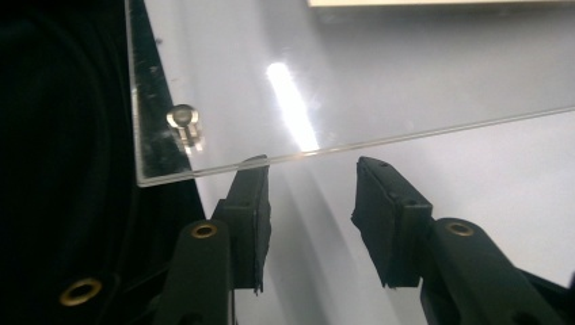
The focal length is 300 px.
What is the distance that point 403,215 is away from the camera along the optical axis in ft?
0.24

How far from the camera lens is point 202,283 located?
55mm
